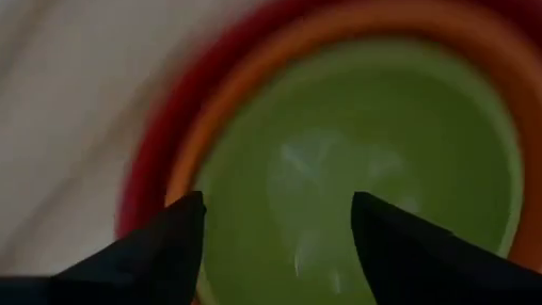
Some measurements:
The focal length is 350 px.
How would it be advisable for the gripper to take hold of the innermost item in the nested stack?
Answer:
Pinch it gently by the rim.
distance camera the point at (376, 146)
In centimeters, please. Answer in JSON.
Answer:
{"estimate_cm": 22.5}
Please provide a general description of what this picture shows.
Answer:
The picture shows a dim, blurry close view of nested green, orange and red bowls on a pale surface, with two black gripper fingers in the foreground.
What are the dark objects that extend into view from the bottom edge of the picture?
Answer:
They appear to be the two black fingers of the gripper.
